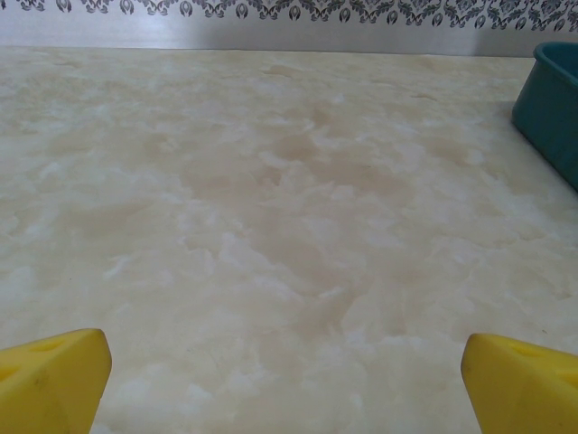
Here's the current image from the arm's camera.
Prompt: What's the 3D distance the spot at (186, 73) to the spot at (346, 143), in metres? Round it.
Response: 0.19 metres

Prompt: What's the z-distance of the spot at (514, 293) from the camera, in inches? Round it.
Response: 8 inches

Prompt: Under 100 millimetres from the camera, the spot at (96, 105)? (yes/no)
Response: no

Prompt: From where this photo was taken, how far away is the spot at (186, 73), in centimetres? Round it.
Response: 36 centimetres

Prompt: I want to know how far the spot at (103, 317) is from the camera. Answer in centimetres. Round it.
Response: 17 centimetres

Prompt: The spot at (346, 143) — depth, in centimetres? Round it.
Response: 30 centimetres

